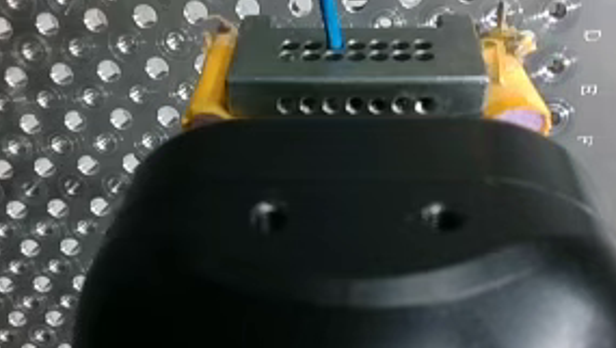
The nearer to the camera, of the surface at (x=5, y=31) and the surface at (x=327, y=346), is the surface at (x=327, y=346).
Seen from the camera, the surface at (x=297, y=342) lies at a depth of 79 mm.
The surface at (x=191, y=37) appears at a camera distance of 252 mm.
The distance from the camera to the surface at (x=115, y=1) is 250 mm.
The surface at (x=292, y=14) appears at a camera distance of 242 mm.
